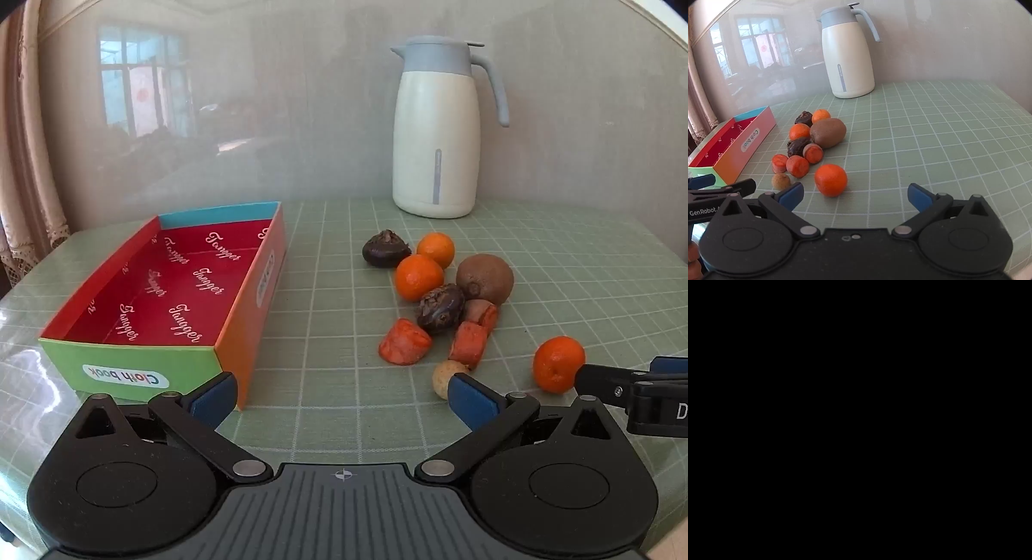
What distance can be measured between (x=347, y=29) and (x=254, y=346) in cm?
48.7

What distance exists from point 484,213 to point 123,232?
608mm

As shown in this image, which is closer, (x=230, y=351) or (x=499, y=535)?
(x=499, y=535)

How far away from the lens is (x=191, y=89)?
42.2 centimetres

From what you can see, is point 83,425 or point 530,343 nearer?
point 83,425

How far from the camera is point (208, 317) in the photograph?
0.868ft

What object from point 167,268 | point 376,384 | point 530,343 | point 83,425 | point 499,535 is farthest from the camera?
point 167,268

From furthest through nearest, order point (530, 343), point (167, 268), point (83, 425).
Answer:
1. point (167, 268)
2. point (530, 343)
3. point (83, 425)

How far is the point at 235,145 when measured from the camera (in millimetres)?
486

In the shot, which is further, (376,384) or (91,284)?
(91,284)

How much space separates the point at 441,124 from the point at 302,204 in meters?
0.25

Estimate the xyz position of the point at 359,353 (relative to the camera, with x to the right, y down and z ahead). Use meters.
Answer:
(0.011, 0.039, 0.229)

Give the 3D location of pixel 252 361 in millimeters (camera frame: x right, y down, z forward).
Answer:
(-64, 43, 215)

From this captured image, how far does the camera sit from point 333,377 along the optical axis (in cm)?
21.2

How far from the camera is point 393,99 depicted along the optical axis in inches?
17.43

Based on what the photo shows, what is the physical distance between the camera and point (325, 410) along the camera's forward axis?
0.19 metres

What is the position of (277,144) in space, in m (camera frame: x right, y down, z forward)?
(-0.113, -0.258, 0.487)

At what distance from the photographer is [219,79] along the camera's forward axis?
1.370ft

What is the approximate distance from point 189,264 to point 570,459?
383 millimetres

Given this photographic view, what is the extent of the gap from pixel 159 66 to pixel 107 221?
0.35m

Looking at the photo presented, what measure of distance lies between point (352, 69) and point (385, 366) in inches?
17.92

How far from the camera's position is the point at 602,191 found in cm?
49.3

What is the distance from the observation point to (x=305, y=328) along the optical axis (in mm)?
253
